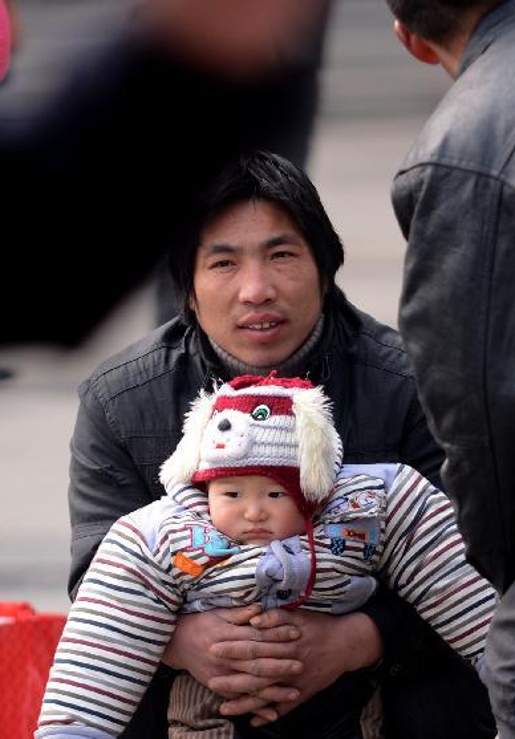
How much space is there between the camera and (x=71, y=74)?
4029mm

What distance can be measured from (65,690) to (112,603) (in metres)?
0.15

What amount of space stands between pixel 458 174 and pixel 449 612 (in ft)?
4.06

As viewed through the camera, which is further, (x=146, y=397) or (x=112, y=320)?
(x=146, y=397)

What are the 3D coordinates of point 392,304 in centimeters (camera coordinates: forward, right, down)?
(1837, 53, -25)

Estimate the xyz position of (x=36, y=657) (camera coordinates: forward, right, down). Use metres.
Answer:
(8.87, -0.42, 0.54)

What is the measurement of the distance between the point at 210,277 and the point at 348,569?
2.09ft

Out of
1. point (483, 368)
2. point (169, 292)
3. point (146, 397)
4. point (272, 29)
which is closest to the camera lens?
point (272, 29)

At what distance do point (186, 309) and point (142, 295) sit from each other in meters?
3.40

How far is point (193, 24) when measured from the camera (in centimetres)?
371

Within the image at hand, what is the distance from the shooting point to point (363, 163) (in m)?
27.7

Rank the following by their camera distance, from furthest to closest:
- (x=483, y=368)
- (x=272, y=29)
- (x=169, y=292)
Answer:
(x=169, y=292)
(x=483, y=368)
(x=272, y=29)

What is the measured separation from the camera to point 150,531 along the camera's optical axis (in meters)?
6.96

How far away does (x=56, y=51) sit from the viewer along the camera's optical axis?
4381 millimetres

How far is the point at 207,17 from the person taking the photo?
3.67m

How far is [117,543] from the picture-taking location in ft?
22.9

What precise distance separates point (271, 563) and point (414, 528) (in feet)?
1.18

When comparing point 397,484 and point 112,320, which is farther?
point 397,484

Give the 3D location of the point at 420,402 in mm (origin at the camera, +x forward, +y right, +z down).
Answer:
(6973, 241, 49)

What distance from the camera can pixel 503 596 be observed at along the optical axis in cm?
644

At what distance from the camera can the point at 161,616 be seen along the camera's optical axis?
692cm

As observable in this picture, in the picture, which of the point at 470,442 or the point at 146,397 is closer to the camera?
the point at 470,442

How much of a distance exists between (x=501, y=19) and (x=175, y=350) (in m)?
1.37
